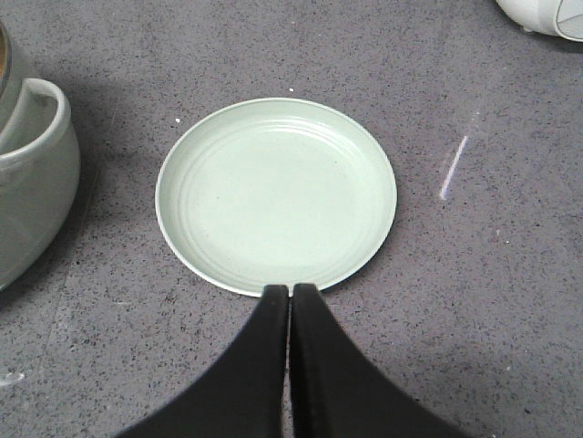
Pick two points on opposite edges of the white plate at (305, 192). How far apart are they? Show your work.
Physical span ≈ 19.2 cm
Endpoints: (156, 209), (395, 182)
Apparent span = √((395 - 156)² + (209 - 182)²) = 241 px
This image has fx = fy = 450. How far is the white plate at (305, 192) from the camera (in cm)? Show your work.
Distance = focal length · physical span / apparent span = 450 · 19.2 / 241 = 35.9 cm
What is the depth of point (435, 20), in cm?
53.4
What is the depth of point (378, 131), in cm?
43.9
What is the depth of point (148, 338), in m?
0.332
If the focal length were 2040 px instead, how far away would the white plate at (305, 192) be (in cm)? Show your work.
Distance = focal length · physical span / apparent span = 2040 · 19.2 / 241 = 162.5 cm
